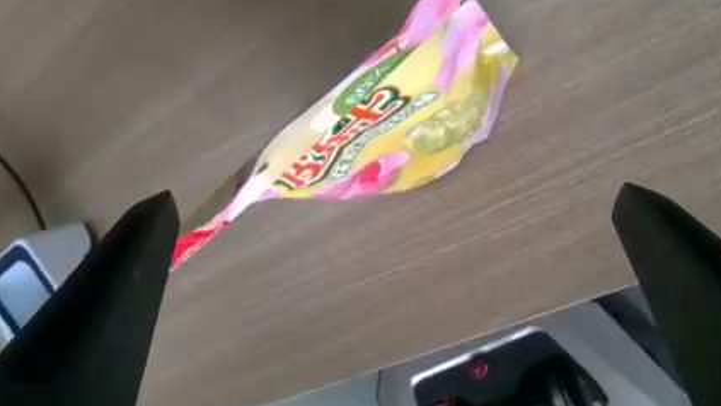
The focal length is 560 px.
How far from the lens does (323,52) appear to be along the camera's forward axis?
384 mm

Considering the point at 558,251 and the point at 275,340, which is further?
the point at 275,340

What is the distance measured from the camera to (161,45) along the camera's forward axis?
439mm

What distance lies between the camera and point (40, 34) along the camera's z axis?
1.613 feet

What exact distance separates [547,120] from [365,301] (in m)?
0.17

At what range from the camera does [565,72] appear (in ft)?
1.07

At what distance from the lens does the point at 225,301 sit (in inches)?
17.60

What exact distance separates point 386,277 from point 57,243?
297 millimetres

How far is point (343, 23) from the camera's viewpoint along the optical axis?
1.232ft

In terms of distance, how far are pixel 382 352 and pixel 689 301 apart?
1.037 ft

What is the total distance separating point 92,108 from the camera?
0.48m

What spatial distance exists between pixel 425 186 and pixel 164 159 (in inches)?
8.71

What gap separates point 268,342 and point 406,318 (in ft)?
0.40

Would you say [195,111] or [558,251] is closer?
[558,251]

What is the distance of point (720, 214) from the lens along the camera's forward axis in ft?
1.01

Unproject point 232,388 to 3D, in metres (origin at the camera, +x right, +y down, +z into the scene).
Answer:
(-0.108, 0.155, 0.457)

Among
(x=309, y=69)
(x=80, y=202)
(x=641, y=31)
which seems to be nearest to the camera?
(x=641, y=31)

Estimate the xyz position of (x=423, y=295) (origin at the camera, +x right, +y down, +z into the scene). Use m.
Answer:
(0.042, 0.063, 0.379)

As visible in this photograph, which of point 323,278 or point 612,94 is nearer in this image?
point 612,94

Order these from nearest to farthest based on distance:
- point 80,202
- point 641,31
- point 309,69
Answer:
point 641,31 < point 309,69 < point 80,202

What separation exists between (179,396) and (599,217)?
0.38 m

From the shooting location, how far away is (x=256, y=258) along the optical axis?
0.43m

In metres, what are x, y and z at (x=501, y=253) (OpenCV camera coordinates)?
(0.089, 0.032, 0.355)
